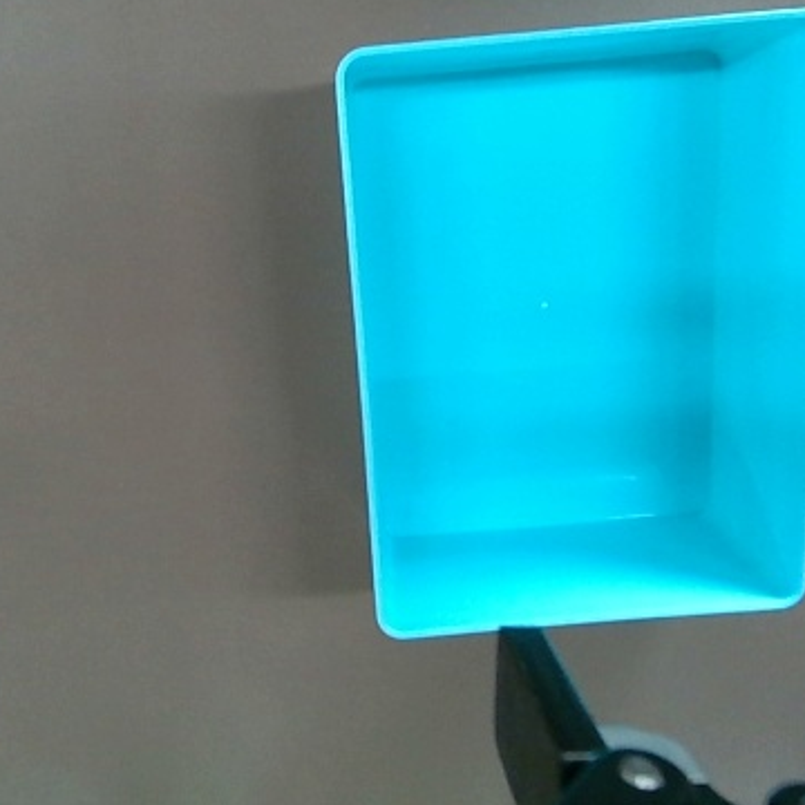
Tell me the distance from the viewpoint to the bin @ x=551, y=302. (Unit: metres) Answer: 0.547 m
In the wrist camera's image, what's the vertical gap between the bin @ x=551, y=302 and the gripper's pointing direction in metres? Answer: 0.029 m up
Tell me which way, left or right, the TCP should go for the bin @ x=551, y=302. Answer: right
